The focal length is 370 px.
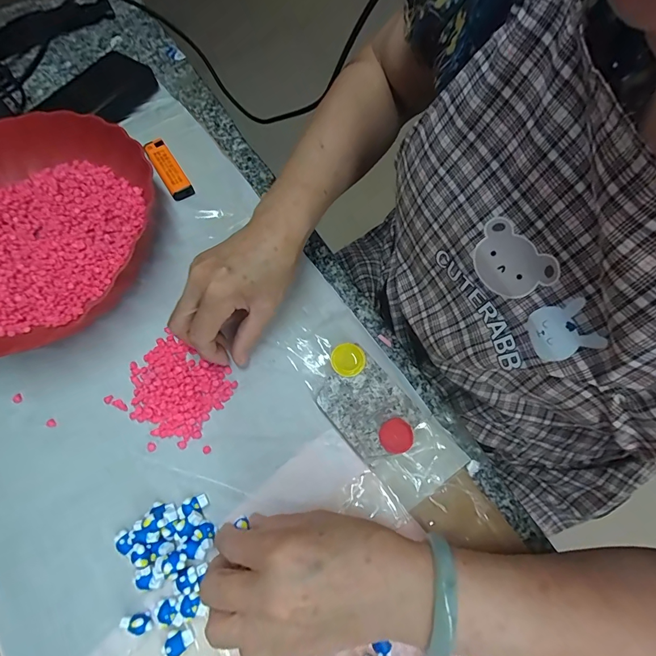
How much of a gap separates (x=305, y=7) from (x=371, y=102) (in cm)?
29.9

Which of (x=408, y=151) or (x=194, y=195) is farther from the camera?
(x=194, y=195)

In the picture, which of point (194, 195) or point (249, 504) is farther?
point (194, 195)

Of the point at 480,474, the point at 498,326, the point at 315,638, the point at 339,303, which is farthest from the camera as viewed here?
the point at 339,303

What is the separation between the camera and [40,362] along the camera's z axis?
0.333 metres

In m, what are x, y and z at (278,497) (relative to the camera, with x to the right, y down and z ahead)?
(-0.039, 0.134, 0.293)

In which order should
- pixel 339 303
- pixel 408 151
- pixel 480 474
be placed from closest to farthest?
pixel 408 151, pixel 480 474, pixel 339 303

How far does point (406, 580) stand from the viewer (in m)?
0.216

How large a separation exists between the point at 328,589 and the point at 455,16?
1.165 ft

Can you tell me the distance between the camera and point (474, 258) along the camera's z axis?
9.72 inches

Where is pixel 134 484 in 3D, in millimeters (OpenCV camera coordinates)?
(-156, 126, 299)

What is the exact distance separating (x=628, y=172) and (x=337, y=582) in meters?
0.248

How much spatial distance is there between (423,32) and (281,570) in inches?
14.43

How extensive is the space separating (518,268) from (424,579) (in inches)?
7.61

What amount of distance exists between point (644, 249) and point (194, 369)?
0.312 m

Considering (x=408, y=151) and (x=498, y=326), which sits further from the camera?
(x=408, y=151)

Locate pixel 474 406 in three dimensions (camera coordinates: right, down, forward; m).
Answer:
(0.135, 0.072, 0.342)

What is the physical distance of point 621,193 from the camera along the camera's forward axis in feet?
0.524

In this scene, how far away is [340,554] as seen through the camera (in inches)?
8.59

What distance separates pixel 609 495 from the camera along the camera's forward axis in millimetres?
348

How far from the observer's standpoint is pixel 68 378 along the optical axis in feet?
1.085

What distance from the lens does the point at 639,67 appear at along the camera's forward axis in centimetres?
15.9

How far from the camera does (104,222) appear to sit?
1.237 feet
